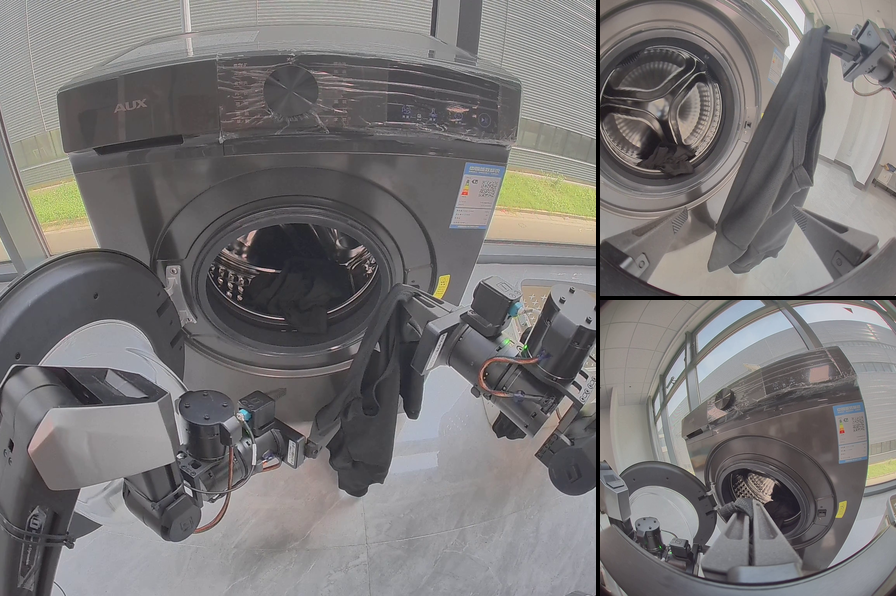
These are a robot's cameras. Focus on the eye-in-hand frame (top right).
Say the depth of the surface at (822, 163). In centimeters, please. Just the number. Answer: 187.8
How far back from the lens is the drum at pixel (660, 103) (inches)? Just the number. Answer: 12.8
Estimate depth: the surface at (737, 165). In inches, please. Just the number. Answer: 13.3
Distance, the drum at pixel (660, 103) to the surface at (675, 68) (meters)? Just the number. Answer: 0.157
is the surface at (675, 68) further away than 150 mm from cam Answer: yes
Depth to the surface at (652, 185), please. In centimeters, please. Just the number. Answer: 18.1
